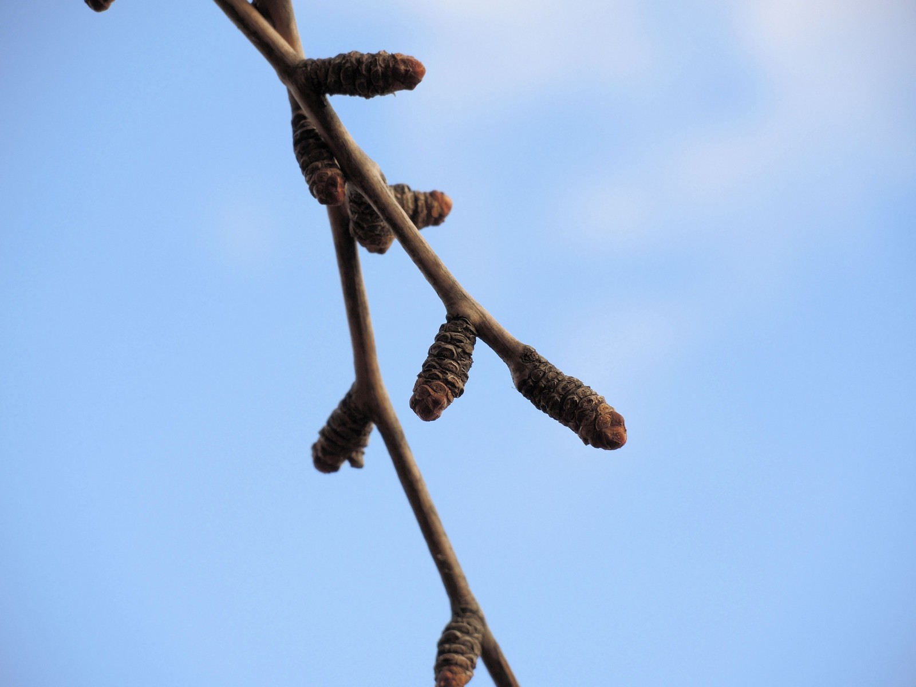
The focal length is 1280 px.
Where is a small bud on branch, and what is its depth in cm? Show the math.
Position in the image: (571, 402)
Edges: (521, 356), (624, 443)
Size in pixels = √((624 - 521)² + (443 - 356)²) = 135 px
Real size ≈ 2.4 cm
Distance from the camera = focal length · real size / size in pixels = 1280 · 2.4 / 135 = 22.8 cm
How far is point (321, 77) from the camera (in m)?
0.26
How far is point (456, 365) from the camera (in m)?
0.23
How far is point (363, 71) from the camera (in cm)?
24.8
